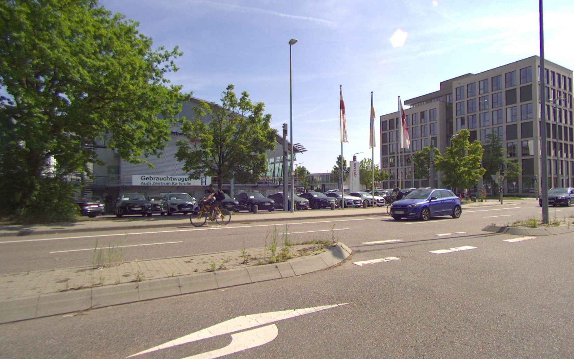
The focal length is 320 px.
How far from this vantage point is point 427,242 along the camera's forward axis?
25.4 ft

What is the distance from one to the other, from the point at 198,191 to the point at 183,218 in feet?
72.3

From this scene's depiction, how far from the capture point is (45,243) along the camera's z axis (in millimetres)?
8491

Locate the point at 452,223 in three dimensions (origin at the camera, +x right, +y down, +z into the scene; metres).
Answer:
(6.22, 1.59, 11.94)

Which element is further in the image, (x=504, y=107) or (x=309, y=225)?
(x=504, y=107)

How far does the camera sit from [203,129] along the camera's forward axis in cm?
1798

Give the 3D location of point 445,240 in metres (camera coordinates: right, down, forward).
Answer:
(3.99, 1.47, 7.99)

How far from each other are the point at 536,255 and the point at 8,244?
41.7 ft

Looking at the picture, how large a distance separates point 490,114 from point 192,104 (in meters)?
72.5

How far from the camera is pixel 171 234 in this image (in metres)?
10.1

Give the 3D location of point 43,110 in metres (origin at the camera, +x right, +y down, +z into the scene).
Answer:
(-10.72, -2.93, 14.13)

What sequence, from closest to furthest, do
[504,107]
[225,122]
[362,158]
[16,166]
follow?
[16,166], [225,122], [362,158], [504,107]

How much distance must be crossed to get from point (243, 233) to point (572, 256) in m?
8.08

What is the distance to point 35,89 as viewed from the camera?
13.4 metres

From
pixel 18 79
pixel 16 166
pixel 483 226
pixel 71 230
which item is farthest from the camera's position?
pixel 16 166

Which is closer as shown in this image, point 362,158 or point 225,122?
point 225,122

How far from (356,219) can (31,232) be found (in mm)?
12675

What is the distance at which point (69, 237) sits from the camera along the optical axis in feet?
31.9

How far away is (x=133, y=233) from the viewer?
10542mm

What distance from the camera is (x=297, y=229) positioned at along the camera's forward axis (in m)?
11.0

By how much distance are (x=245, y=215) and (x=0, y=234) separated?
9.31m

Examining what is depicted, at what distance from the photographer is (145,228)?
39.2 ft

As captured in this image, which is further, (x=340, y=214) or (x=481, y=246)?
(x=340, y=214)
